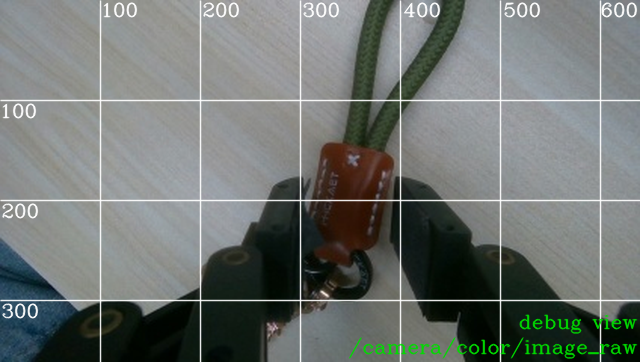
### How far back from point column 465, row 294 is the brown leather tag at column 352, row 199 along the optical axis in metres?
around 0.041 m

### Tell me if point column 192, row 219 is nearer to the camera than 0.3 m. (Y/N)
Y

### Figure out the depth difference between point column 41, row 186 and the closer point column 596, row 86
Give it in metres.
around 0.040 m

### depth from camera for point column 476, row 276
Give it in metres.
around 0.066 m

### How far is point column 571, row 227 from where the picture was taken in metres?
around 0.113 m

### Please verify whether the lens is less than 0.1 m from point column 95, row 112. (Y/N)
N

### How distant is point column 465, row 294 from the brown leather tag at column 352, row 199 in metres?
around 0.049 m

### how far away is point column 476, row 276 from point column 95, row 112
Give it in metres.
around 0.154 m

